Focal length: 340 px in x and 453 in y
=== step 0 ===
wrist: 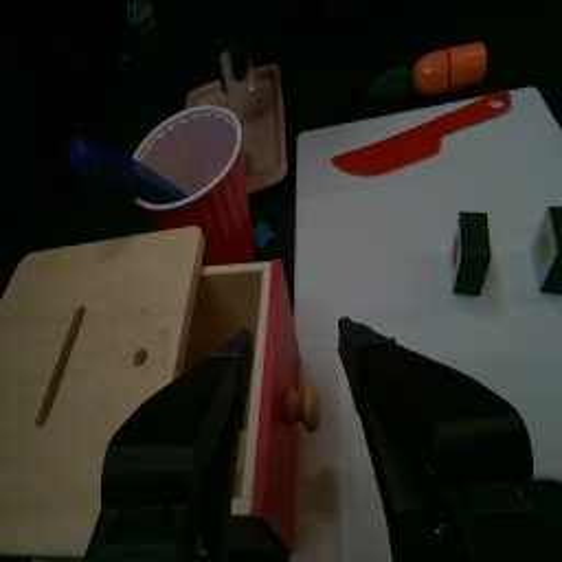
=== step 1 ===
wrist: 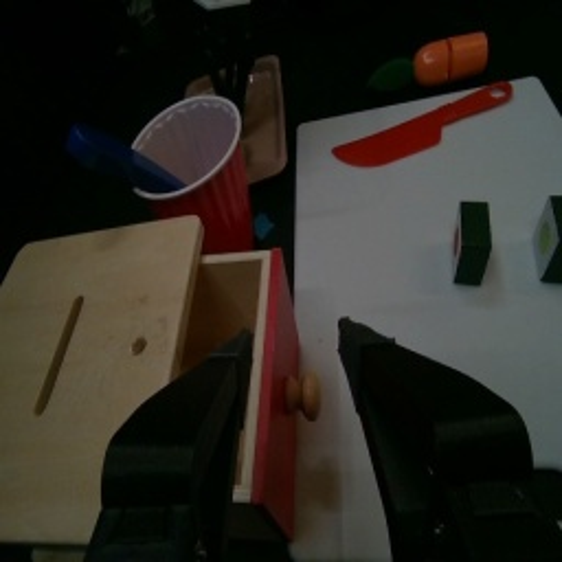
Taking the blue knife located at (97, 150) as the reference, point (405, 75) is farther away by 17.1 cm.
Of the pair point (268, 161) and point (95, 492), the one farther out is point (268, 161).
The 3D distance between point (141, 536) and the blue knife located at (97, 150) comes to 18.9 cm.
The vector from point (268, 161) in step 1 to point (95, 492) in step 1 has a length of 29.7 cm.
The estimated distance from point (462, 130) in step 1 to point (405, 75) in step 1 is 8.4 cm.
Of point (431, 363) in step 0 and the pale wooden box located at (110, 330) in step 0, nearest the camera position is point (431, 363) in step 0.
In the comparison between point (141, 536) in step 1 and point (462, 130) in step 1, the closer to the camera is point (141, 536) in step 1.
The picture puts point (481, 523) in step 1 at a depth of 6.6 cm.
